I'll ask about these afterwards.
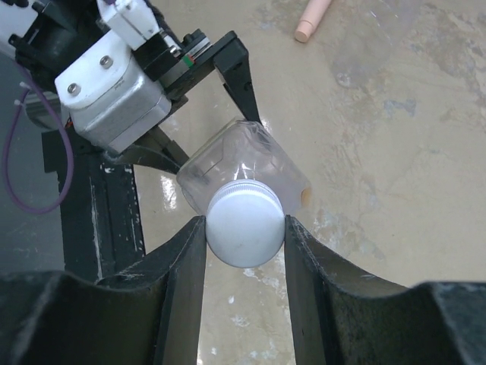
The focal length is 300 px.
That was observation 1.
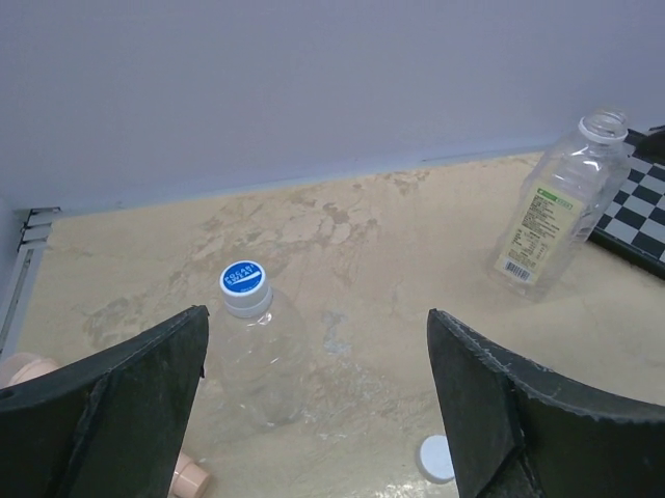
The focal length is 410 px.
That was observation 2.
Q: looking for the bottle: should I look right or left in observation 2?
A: Right.
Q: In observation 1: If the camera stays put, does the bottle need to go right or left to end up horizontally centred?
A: Left.
